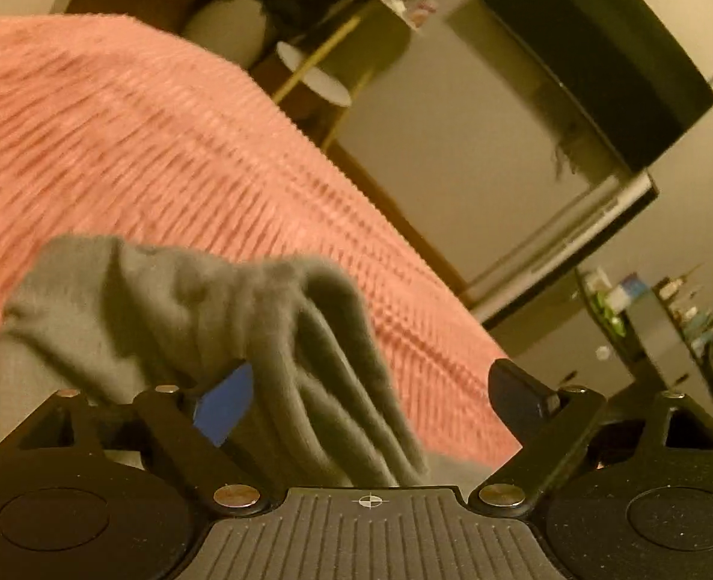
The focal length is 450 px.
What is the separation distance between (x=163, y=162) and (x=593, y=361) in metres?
1.617

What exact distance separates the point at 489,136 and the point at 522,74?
0.306 meters

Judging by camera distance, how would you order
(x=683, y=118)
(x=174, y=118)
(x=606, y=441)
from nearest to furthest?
(x=606, y=441)
(x=174, y=118)
(x=683, y=118)

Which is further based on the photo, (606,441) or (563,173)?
(563,173)

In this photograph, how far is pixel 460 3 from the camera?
1.570 m

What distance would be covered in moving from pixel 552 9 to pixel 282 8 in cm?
106.3

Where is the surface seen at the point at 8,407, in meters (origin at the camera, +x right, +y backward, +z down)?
(-0.158, -0.156, 0.056)

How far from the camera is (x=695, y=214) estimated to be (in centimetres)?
153.2

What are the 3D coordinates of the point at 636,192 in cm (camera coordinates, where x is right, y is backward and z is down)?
(104.2, -142.6, -35.2)

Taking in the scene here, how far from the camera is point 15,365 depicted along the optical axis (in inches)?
6.78

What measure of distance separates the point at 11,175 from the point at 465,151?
1.818 meters

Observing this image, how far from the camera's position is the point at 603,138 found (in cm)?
156.3

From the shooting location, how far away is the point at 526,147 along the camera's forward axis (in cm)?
175.3

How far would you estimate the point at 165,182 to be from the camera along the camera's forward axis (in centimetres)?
36.1

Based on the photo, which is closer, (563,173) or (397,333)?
(397,333)

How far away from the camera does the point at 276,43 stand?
5.155ft

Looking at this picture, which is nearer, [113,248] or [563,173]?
[113,248]

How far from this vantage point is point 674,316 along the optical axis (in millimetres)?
1614

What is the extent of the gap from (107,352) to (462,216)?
1.870 m

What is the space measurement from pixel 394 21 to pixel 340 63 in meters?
0.293

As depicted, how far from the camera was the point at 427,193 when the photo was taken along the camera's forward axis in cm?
195.3

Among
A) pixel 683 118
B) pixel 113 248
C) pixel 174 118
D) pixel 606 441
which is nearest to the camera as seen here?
pixel 606 441

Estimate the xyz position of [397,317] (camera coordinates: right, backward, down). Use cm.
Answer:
(4.4, -49.5, 3.0)
